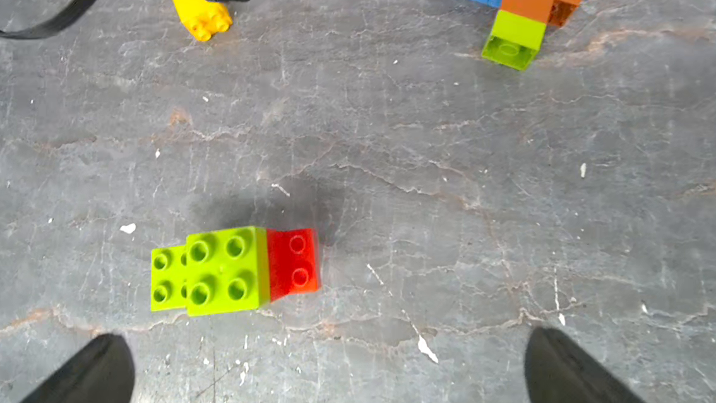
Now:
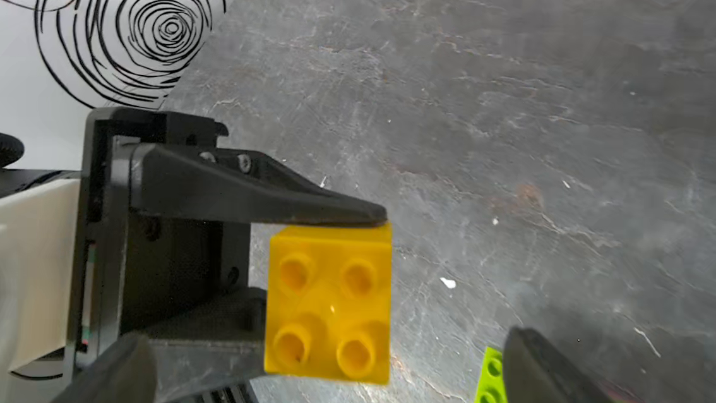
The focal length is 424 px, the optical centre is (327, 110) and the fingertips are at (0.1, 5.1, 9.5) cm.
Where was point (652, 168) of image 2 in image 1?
[258, 64]
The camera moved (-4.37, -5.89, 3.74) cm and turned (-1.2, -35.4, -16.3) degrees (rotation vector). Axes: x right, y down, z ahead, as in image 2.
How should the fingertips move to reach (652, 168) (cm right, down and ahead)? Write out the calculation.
Same point in image 1: (258, 64)
Lens distortion: small
Corrected for the turn = (258, 64) rotated by (1.2, 35.4, 16.3) degrees = (552, 71)
Disparity in x = 552 - 652 = -100 px
Pixels from centre = 552 - 327 = 225 px
Depth = (focal length * move right - pixels from centre * move ahead) / disparity = (424 * (-4.37) - 225 * 3.74) / (-100) = (-1852.88 - 841.5) / (-100) = -2694.38 / (-100) = 26.9 cm
Right of the camera ~ 20.6 cm
Down from the camera ~ 3.4 cm
From the fingertips = (right, down, depth) - fingertips = (20.6, 3.4, 26.9) - (0.1, 5.1, 9.5) = (20.5, -1.7, 17.4) cm
Would closing now pinch that exact spot? no
